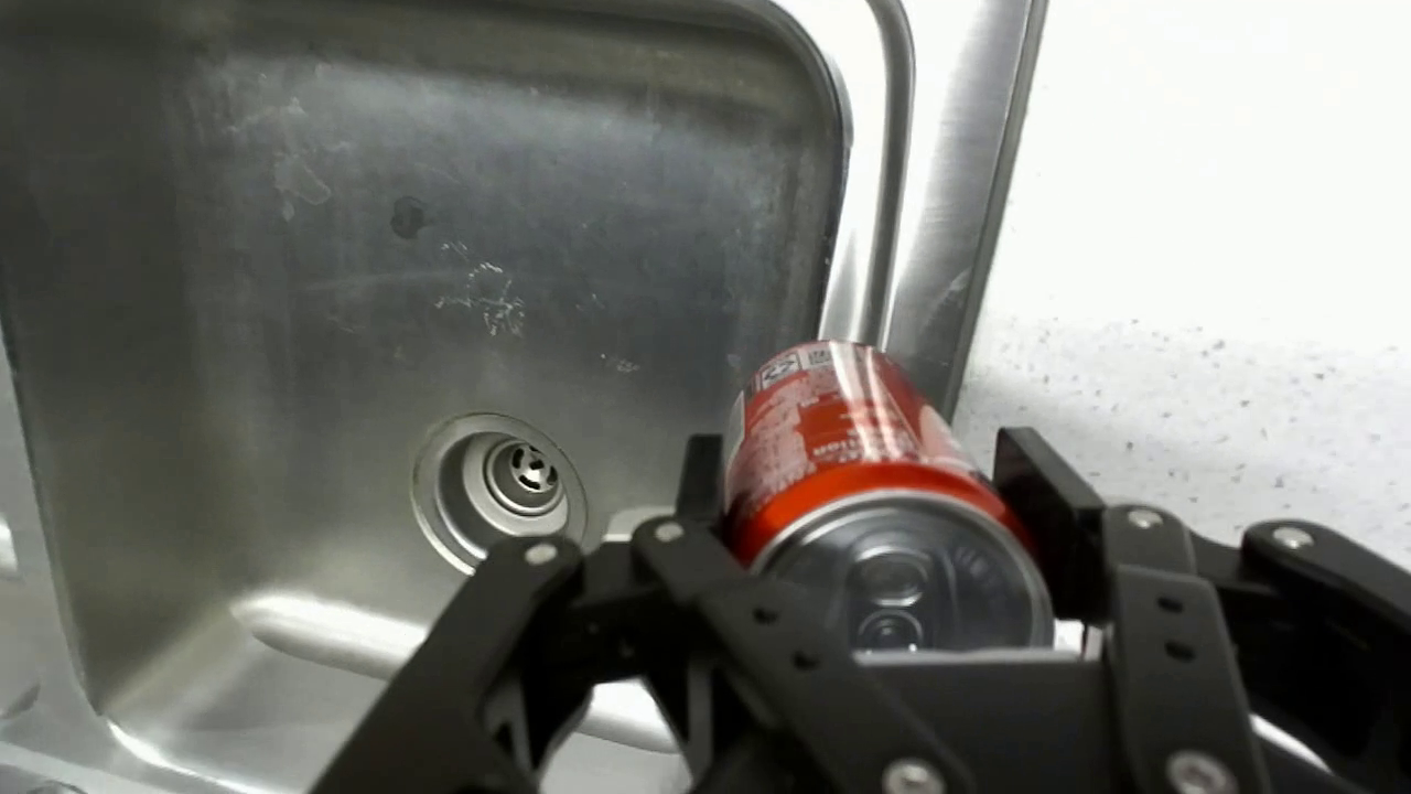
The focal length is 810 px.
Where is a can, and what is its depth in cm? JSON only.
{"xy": [869, 516], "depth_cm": 13.5}
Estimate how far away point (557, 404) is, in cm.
44.8
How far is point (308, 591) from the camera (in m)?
0.52
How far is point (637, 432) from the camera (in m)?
0.44
